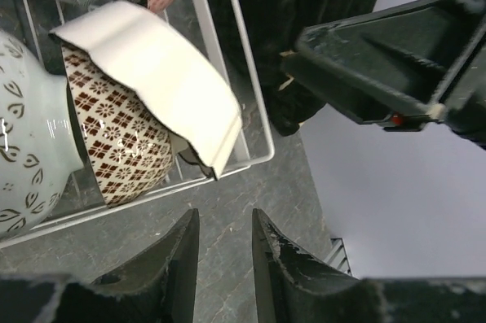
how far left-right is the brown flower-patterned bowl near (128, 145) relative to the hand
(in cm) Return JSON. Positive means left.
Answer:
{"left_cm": 5.3}
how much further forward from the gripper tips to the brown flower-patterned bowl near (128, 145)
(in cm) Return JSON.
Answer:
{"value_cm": 4.3}
